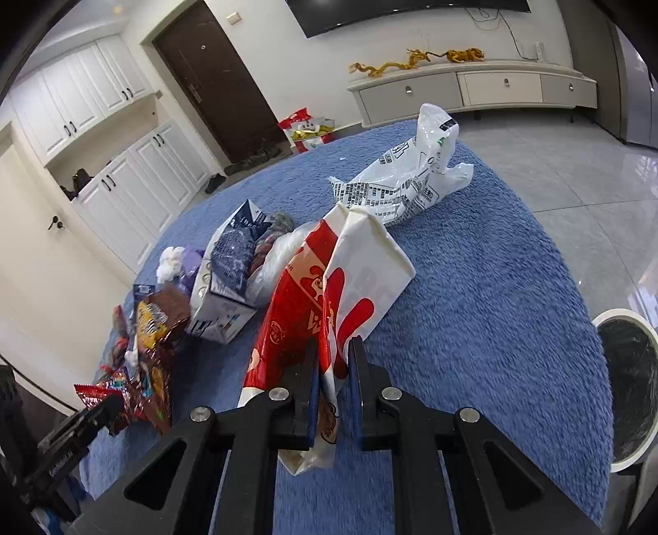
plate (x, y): No plate in this image.
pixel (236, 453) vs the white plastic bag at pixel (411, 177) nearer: Pixel (236, 453).
